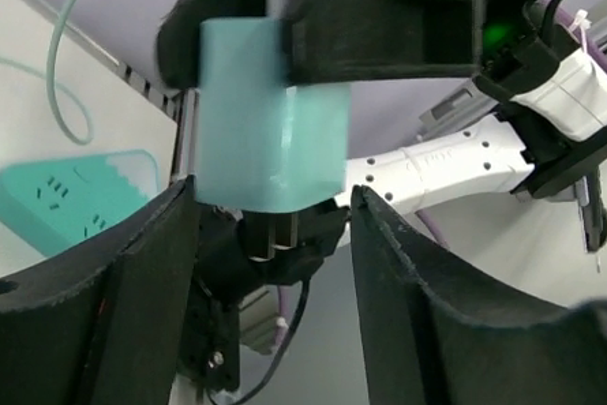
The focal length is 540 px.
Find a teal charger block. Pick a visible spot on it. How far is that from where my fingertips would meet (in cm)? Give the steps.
Where the fingertips would meet: at (274, 193), depth ≈ 14.9 cm
Teal charger block: at (272, 143), depth ≈ 11.5 cm
Forward = object depth − fingertip depth = 11.5 − 14.9 = -3.4 cm
Right of the fingertips ≈ 0.1 cm
Down from the fingertips ≈ -1.5 cm
Distance = √(forward² + right² + down²) = √((-3.4)² + 0.1² + (-1.5)²) = 3.7 cm
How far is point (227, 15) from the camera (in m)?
0.136
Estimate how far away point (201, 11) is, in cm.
12.9
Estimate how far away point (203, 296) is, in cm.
46.6
